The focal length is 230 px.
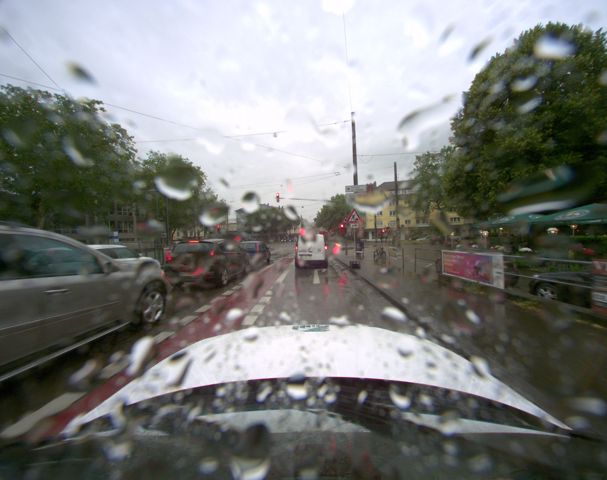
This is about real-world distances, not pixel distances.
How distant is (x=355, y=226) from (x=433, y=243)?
3215 centimetres

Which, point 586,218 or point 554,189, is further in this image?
point 554,189

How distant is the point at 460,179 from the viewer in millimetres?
21585

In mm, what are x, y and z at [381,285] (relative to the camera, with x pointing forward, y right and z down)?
(6883, 2247, 1396)

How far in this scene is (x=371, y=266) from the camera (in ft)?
36.7

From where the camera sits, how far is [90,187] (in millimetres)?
26639

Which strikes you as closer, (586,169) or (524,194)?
(586,169)

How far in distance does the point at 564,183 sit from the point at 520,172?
2652 millimetres

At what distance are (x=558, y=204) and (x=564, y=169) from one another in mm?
10329

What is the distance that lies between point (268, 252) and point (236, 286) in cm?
591

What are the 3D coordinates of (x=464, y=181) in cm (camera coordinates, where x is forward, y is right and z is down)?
(2089, 1443, -519)

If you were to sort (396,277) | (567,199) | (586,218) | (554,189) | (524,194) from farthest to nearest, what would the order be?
(567,199), (524,194), (554,189), (586,218), (396,277)

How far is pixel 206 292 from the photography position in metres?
6.88

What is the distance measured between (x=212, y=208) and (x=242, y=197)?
33205mm

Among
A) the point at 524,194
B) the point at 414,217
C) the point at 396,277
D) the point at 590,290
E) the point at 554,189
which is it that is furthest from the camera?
the point at 414,217

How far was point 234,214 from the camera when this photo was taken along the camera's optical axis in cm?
2300

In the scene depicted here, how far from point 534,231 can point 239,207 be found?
91.2 feet

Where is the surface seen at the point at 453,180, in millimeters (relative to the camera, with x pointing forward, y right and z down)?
(22245, 14285, -5625)

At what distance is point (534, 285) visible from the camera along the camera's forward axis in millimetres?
6477

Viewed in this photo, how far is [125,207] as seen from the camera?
1872 inches

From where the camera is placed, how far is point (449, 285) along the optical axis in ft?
23.2

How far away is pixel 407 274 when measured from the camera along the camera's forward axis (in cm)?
883

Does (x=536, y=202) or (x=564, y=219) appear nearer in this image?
(x=564, y=219)
